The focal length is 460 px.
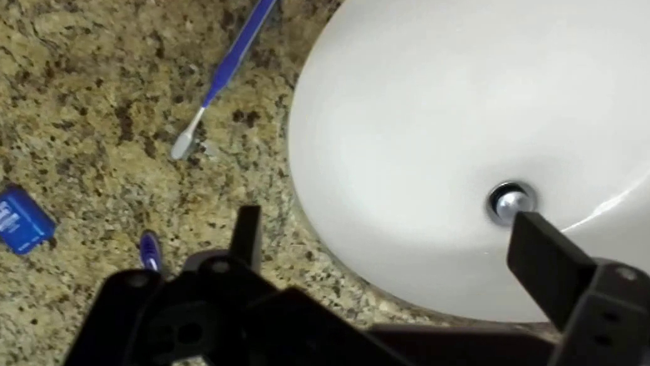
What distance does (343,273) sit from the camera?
405mm

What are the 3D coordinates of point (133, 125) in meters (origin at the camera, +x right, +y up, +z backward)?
(-0.155, 0.047, -0.365)

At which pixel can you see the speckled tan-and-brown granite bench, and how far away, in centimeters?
[93, 37], 34.2 centimeters

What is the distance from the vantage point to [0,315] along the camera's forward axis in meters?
0.44

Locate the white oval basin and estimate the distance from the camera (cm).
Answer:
(406,131), 36.7 cm

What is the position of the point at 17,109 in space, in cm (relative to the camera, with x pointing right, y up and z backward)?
(-25.1, 6.0, -36.5)

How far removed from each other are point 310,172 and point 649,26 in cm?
26.6

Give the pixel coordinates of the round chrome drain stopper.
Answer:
(511, 203)

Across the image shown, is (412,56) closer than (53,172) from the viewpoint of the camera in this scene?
Yes

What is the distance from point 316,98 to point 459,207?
15.4cm

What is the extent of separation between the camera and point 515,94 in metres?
0.35

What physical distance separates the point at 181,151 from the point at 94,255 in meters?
0.14

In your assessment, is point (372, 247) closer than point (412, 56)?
No

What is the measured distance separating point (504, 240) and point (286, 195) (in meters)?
0.19

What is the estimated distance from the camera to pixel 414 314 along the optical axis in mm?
414

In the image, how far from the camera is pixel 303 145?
1.210ft

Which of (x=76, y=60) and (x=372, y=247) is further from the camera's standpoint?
(x=372, y=247)

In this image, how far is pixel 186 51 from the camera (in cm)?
34.2

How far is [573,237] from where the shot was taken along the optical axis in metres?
0.41

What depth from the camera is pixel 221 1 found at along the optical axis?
0.33m
